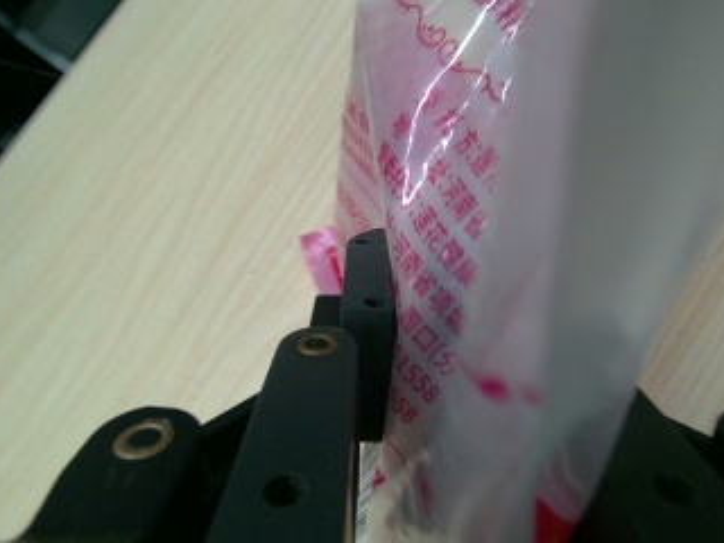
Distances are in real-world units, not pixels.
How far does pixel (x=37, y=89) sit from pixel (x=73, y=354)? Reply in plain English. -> Around 67.3 inches.
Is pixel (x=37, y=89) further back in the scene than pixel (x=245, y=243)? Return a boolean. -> true
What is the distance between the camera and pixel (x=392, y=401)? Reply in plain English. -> Roughly 3.4 inches.
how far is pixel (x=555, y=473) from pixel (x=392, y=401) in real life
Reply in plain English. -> Close to 1.3 inches.
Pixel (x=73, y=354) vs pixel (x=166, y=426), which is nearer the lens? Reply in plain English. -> Pixel (x=166, y=426), by the look of it.
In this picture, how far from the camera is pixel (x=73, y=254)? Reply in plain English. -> It's about 11.3 inches away.
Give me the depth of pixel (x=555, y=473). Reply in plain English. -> It's 2.3 inches away.
